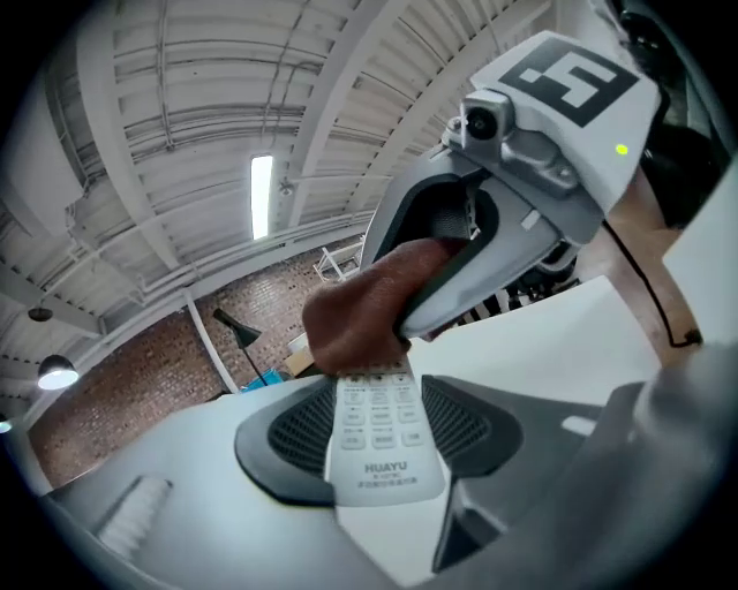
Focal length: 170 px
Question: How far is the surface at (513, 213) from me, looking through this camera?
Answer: around 2.9 in

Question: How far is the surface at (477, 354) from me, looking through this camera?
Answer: around 10.3 in

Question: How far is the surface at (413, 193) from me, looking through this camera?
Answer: around 4.3 in

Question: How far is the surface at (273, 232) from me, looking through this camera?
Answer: around 109.4 in

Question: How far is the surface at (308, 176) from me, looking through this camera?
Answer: around 78.2 in

